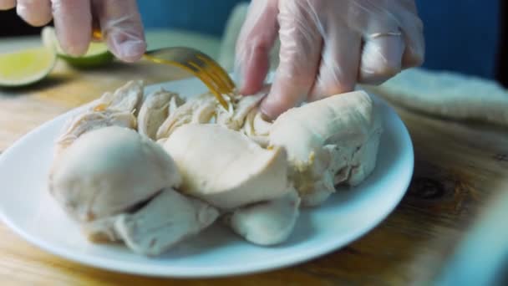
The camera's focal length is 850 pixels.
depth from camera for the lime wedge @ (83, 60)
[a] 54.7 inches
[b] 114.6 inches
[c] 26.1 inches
c

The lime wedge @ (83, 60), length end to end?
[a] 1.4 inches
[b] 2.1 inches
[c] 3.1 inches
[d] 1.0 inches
b

